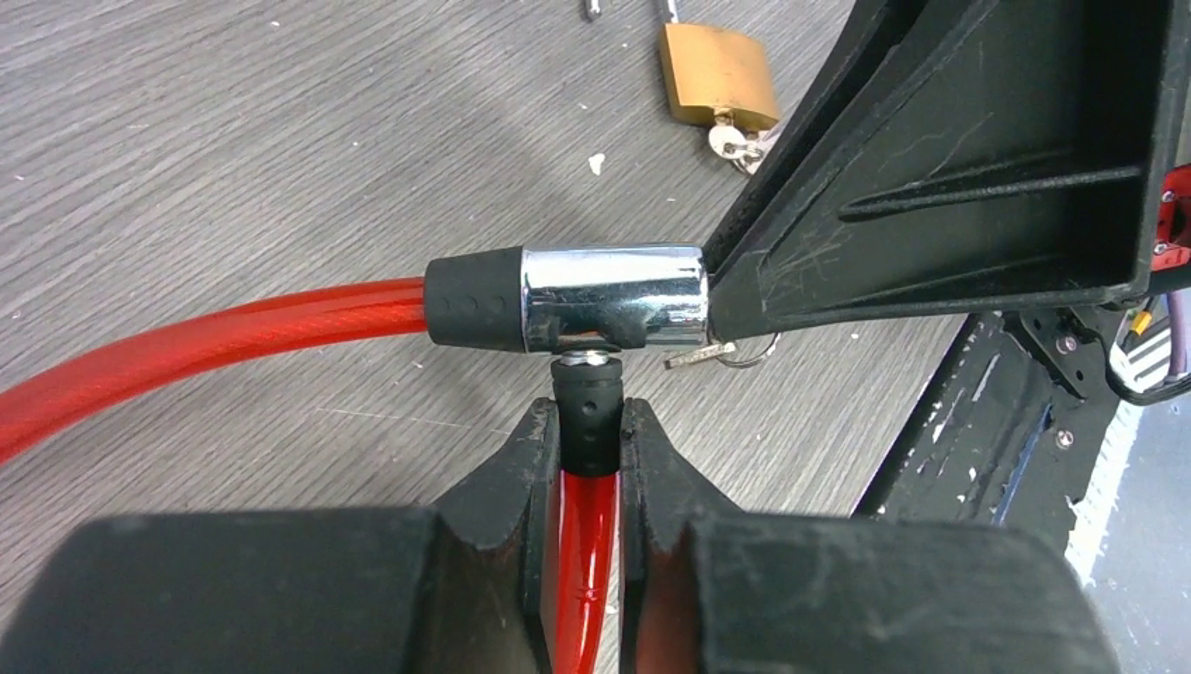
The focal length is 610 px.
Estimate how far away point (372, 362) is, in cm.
20.5
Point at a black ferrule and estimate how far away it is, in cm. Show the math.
Location: (589, 385)
Endpoints: (586, 365), (592, 476)
Apparent size = sqrt((592 - 586)**2 + (476 - 365)**2) = 111 px
Real size ~ 2.4 cm
Distance = focal length * real size / apparent size = 610 * 2.4 / 111 = 13.2 cm
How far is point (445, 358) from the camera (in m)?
0.215
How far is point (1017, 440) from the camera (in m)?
0.323
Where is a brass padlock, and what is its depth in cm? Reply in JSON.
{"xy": [712, 59], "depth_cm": 28.3}
